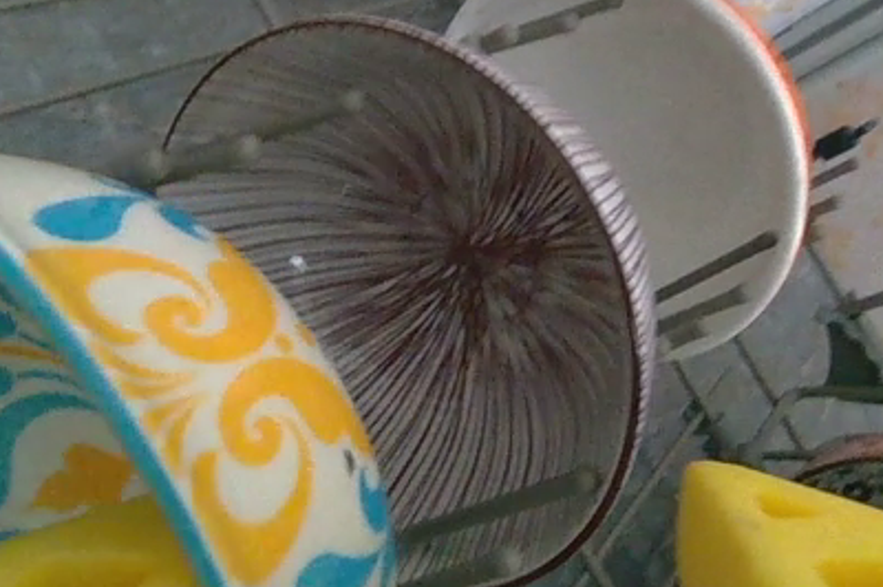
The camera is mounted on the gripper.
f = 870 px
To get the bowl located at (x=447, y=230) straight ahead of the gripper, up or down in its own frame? down
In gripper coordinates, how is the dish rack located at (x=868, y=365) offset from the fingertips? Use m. right: 0.149 metres / down: 0.137 metres / forward: 0.199 metres
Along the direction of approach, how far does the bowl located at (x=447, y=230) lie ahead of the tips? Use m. 0.100 metres
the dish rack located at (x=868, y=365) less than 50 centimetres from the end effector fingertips yes
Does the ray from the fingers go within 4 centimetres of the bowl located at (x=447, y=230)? yes
